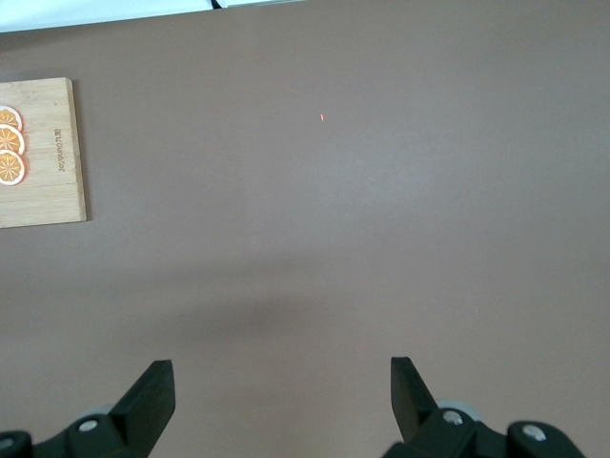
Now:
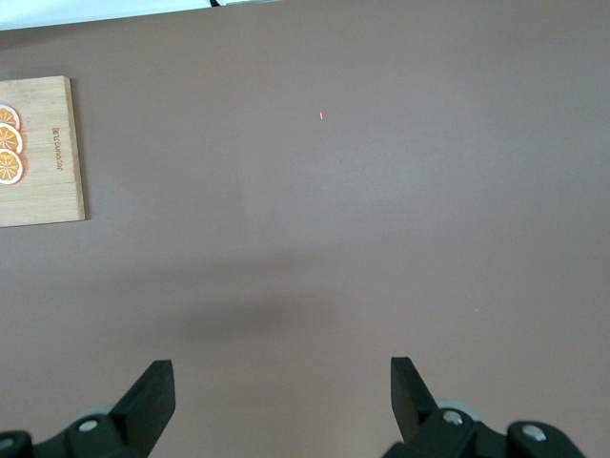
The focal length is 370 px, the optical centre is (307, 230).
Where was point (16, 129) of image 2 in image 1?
[18, 130]
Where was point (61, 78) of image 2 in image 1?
[63, 80]
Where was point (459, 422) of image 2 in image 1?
on the gripper
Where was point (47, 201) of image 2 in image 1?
[48, 202]
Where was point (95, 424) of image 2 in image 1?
on the gripper
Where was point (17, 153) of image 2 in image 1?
[19, 154]
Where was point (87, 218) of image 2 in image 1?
[88, 219]
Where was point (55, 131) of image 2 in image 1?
[57, 132]
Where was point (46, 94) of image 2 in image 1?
[48, 96]
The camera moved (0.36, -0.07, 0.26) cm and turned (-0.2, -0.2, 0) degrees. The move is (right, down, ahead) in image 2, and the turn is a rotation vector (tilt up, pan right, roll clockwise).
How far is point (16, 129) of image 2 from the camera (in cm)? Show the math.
Match in image 1: (18, 130)
Lens distortion: small
Corrected for the turn = (18, 130) rotated by (0.2, 0.2, 0) degrees = (20, 129)
Shift in x = 20 - 16 = 4 px, too small to triangulate
Depth by eye ≈ 59.9 cm
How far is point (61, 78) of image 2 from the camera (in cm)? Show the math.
Match in image 1: (63, 80)
Lens distortion: small
Corrected for the turn = (63, 80) rotated by (0.2, 0.2, 0) degrees = (65, 79)
Shift in x = 65 - 61 = 4 px, too small to triangulate
Depth by eye ≈ 59.7 cm
